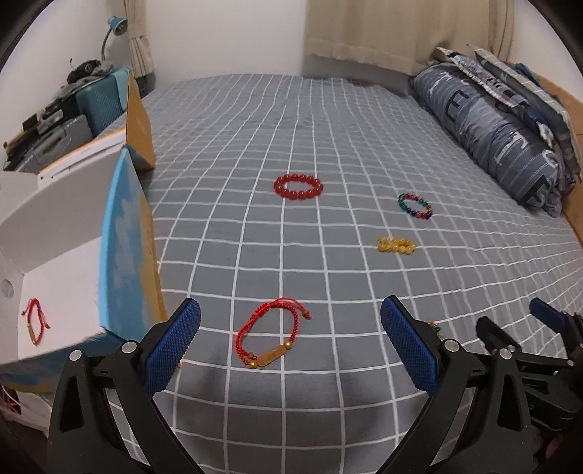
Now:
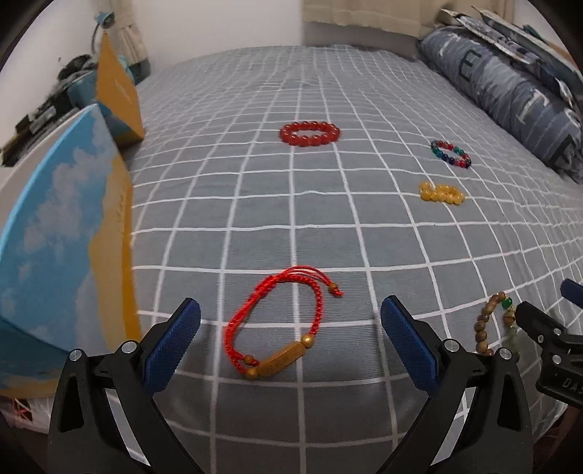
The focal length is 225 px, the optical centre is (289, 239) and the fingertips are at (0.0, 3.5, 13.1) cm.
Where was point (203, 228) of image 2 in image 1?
[217, 265]
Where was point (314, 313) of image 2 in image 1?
[292, 329]
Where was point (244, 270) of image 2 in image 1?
[248, 298]
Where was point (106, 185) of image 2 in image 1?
[140, 223]
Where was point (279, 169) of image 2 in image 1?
[273, 221]
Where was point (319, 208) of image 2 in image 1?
[300, 256]
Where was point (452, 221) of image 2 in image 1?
[400, 268]
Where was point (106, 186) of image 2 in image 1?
[140, 225]
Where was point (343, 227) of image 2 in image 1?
[315, 272]
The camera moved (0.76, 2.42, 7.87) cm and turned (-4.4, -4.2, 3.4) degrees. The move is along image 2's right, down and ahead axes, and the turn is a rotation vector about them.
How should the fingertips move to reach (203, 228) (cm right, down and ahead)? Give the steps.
In image 1: (217, 265)
Lens distortion: small
With the camera's turn undone = (217, 265) rotated by (4.4, 4.2, -3.4) degrees = (236, 251)
Parallax in x = 236 - 203 = 33 px
Pixels from centre = 236 - 289 = -53 px
Depth = (focal length · move right - pixels from centre · move ahead) / parallax = (225 · 0.76 - (-53) · 7.87) / 33 = (171 - (-417.11)) / 33 = 588.11 / 33 = 17.8 cm
Right of the camera ≈ -7.2 cm
Down from the camera ≈ -1.0 cm
Offset = (right, down, depth) - fingertips = (-7.2, -1.0, 17.8) - (0.0, 3.5, 13.1) = (-7.2, -4.5, 4.7) cm
If I closed now, would that point be between the fingertips? no
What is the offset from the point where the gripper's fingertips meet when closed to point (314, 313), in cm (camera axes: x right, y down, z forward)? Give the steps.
In image 1: (292, 329)
Lens distortion: small
With the camera's turn undone = (292, 329) rotated by (4.4, 4.2, -3.4) degrees = (313, 309)
Parallax in y = 309 - 313 = -4 px, too small to triangulate
Depth by eye ≈ 13.1 cm
Right of the camera ≈ 1.5 cm
Down from the camera ≈ 4.5 cm
Offset = (right, down, depth) - fingertips = (1.5, 4.5, 13.1) - (0.0, 3.5, 13.1) = (1.5, 1.0, 0.0) cm
If I closed now, would that point be between the fingertips? maybe
